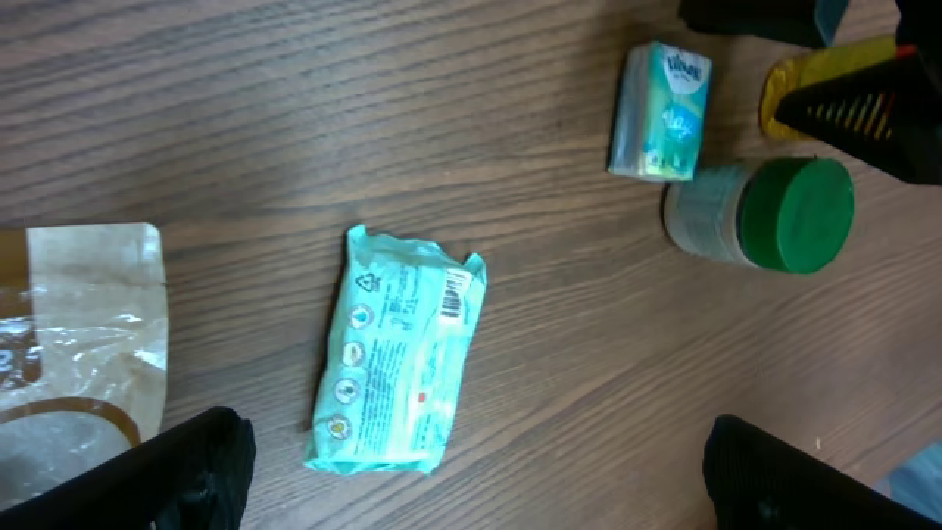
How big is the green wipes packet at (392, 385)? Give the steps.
True span ≈ 12.3 cm
Edge pixels: (377, 470), (420, 242)
Span in pixels = √((420 - 377)² + (470 - 242)²) = 232 px
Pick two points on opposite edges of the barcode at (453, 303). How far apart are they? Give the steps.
True span ≈ 2.9 cm
Edge pixels: (450, 323), (459, 270)
Span in pixels = √((459 - 450)² + (323 - 270)²) = 54 px
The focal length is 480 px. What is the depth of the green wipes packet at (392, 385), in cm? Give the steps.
Depth = focal length · true span / span in pixels = 480 · 12.3 / 232 = 25.4 cm
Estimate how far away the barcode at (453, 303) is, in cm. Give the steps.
Depth = focal length · true span / span in pixels = 480 · 2.9 / 54 = 25.8 cm
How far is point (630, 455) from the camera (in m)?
0.36
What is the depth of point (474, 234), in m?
0.28
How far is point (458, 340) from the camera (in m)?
0.26
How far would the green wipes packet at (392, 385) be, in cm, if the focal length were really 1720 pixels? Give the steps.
Depth = focal length · true span / span in pixels = 1720 · 12.3 / 232 = 91.2 cm
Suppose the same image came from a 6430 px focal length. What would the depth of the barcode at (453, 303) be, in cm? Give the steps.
Depth = focal length · true span / span in pixels = 6430 · 2.9 / 54 = 345.3 cm
